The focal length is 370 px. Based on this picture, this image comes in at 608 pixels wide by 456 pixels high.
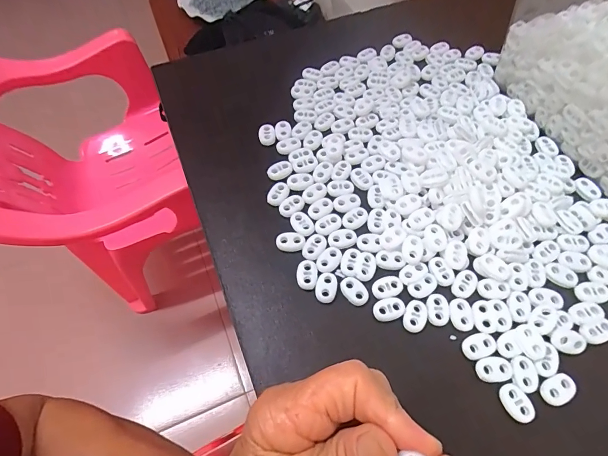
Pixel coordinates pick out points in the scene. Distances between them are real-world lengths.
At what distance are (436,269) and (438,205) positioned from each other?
0.054m

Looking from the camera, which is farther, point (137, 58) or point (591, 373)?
point (137, 58)

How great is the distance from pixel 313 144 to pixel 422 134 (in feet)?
0.321

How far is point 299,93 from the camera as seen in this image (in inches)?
14.48

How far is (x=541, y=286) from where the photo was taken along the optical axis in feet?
0.878

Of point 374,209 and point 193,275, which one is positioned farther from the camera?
point 193,275

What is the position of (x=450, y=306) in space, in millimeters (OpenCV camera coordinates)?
(103, 55, 261)

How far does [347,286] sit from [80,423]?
212 millimetres

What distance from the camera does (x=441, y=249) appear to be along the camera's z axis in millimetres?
278

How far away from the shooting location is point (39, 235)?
1.911ft

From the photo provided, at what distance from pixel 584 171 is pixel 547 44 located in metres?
0.112

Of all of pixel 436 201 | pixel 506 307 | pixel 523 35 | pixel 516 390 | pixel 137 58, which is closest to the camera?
pixel 516 390

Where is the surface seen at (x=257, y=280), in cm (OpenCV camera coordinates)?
(-3.5, 3.9, 27.9)

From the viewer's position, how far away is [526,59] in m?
0.331

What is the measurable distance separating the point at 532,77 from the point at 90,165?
3.226ft

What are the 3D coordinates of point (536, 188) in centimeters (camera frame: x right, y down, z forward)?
(18.8, -3.2, 30.0)

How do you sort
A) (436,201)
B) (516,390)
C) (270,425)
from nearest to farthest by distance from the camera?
1. (270,425)
2. (516,390)
3. (436,201)

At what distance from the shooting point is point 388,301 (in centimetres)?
26.4

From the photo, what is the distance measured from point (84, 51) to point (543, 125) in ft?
2.937

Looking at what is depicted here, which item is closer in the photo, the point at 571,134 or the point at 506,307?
the point at 506,307

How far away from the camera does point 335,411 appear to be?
0.533ft

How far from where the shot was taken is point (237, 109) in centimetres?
73.0

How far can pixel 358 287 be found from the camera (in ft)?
0.878
